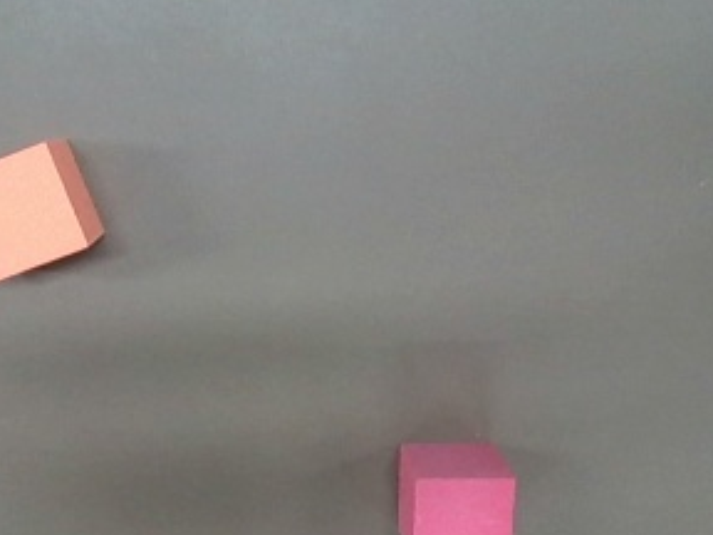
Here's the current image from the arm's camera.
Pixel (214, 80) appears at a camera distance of 55.5 cm.
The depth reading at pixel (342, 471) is 60.6 cm.
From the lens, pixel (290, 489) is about 60.4 cm away.
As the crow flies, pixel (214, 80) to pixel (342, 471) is 25.4 cm.
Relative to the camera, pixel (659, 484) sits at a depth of 63.2 cm.
